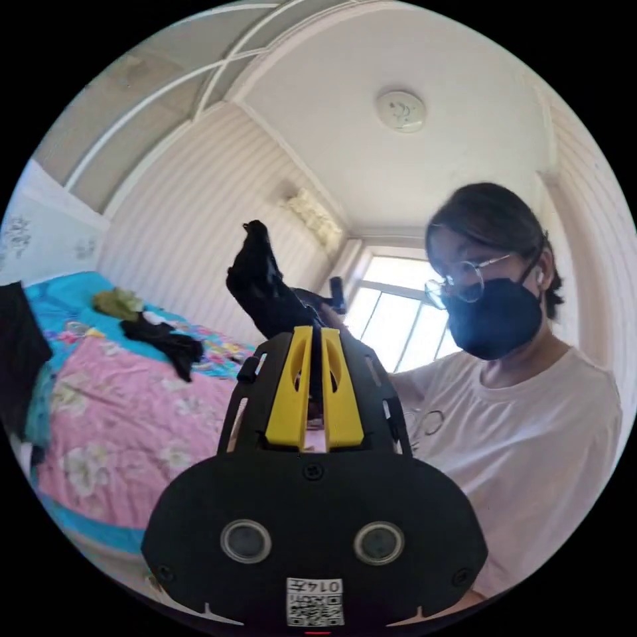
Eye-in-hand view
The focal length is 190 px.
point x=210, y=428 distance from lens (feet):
2.2
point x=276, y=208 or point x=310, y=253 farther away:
point x=310, y=253
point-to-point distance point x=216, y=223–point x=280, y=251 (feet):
3.3
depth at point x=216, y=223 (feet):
6.3
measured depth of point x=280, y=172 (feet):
7.2
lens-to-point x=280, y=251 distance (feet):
8.6
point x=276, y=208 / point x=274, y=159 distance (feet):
2.7
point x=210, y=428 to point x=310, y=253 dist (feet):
9.4
